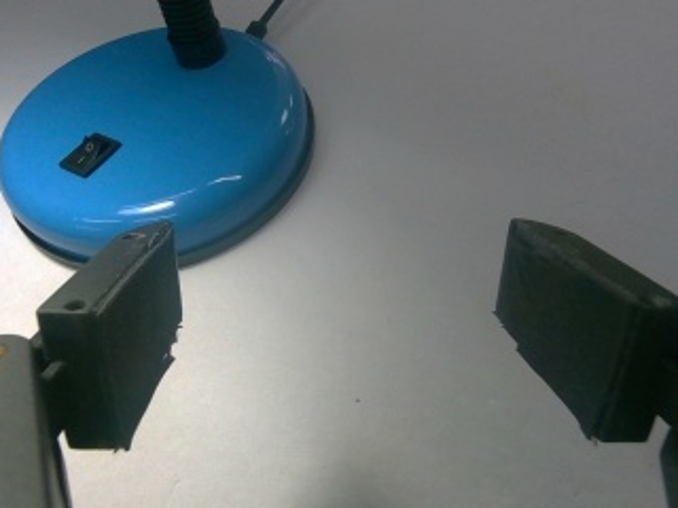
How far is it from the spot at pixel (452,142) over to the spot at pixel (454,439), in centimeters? They're about 12.6 centimeters apart.
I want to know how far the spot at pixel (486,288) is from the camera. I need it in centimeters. Around 16.6 centimeters.
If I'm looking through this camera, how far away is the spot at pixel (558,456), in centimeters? Roughly 13.6 centimeters.
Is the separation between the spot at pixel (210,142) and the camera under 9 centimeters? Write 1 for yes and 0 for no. 0
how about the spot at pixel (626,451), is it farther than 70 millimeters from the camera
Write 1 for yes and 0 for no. 1
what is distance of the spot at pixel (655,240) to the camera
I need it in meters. It's roughly 0.175 meters from the lens.
